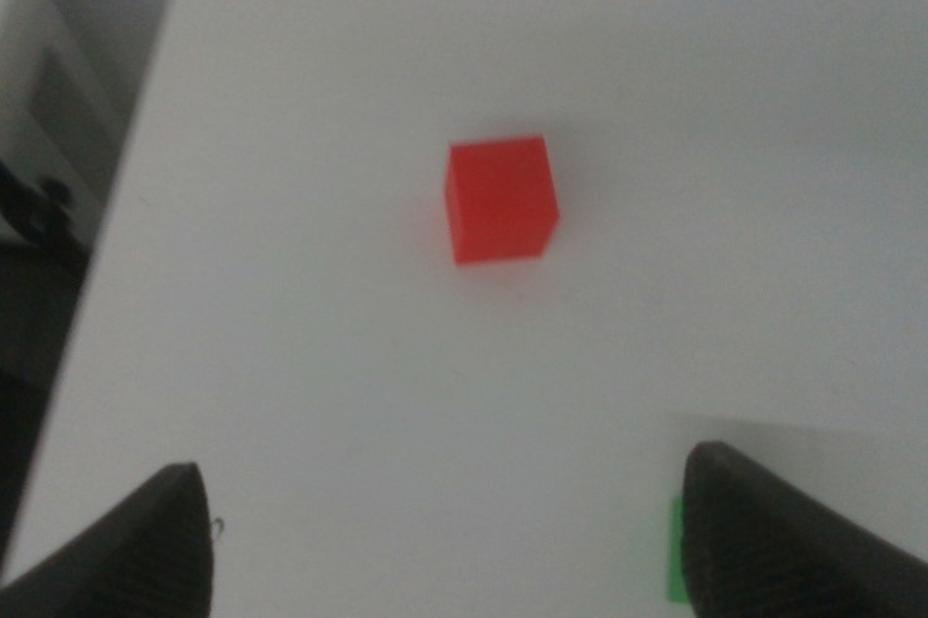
tcp to the red cube along the approach axis, how far
Tell me briefly.
Answer:
Still 27.8 centimeters.
How far do I shift left or right to line up with the red cube? Tell me briefly.
Answer:
3.3 centimeters to the right or so.
